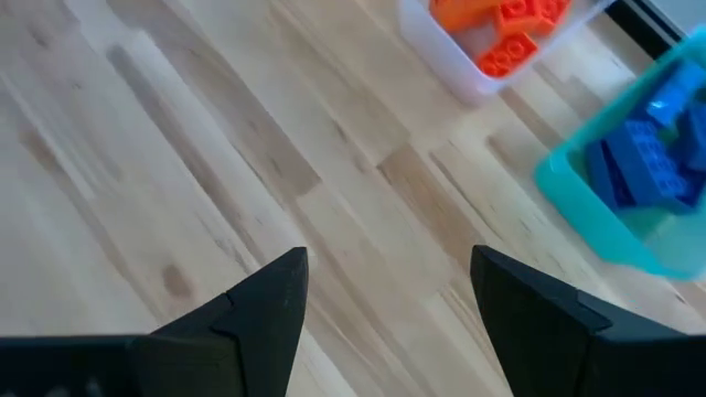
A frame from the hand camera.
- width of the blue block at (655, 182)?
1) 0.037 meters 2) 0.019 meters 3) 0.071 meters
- 1
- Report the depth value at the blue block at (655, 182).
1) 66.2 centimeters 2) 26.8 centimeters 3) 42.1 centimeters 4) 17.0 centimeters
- 2
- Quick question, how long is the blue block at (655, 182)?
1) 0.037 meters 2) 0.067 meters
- 2
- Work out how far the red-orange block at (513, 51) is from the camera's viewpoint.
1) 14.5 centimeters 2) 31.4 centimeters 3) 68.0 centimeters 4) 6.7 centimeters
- 2
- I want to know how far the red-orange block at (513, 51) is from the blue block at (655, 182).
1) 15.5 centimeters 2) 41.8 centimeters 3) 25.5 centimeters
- 1
